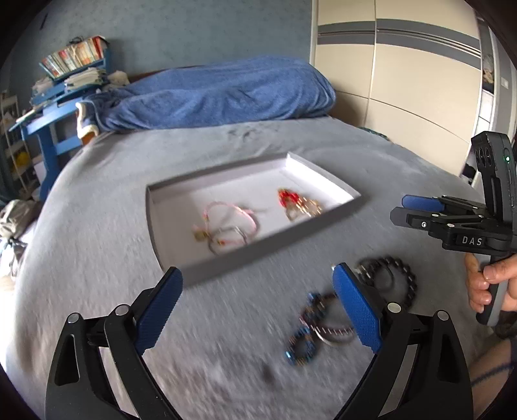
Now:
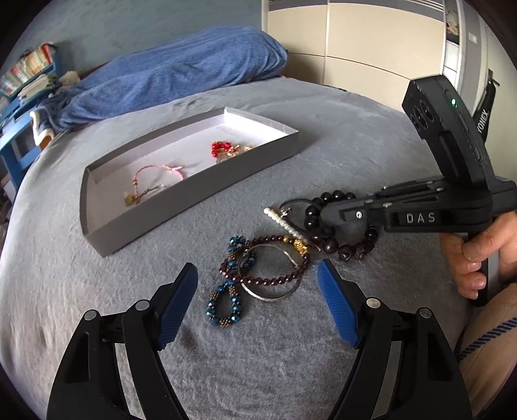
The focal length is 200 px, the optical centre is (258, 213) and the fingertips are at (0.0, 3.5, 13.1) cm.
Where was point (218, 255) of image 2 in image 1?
[295, 305]
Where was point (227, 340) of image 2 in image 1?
[301, 375]
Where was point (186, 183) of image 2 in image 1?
[269, 239]
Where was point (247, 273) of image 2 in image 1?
[320, 323]
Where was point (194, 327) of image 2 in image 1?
[273, 364]
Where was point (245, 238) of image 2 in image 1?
[319, 293]
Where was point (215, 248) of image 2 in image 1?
[292, 298]
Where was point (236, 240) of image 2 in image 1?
[313, 295]
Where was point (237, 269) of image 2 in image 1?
[312, 319]
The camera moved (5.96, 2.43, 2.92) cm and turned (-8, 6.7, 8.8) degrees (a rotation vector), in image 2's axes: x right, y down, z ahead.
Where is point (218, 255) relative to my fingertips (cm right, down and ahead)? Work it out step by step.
Match in image 1: (295, 305)
Lens distortion: too large to triangulate
Depth by eye ≈ 16.4 cm
Right of the camera = (x - centre x) × depth / focal length = (218 - 258) × 16.4 / 200 = -3.3 cm
Down from the camera = (y - centre y) × depth / focal length = (255 - 213) × 16.4 / 200 = 3.4 cm
From the fingertips = (right, down, depth) - fingertips = (-3.3, 3.4, 16.4) - (0.0, 3.5, 13.1) = (-3.3, -0.1, 3.3) cm
If I closed now, would that point be between the fingertips? no
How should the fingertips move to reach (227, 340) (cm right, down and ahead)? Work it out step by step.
Match in image 1: (301, 375)
Lens distortion: too large to triangulate
Depth by eye ≈ 11.4 cm
Right of the camera ≈ -2.1 cm
Down from the camera ≈ 8.6 cm
From the fingertips = (right, down, depth) - fingertips = (-2.1, 8.6, 11.4) - (0.0, 3.5, 13.1) = (-2.1, 5.1, -1.7) cm
If I closed now, would that point be between the fingertips? no
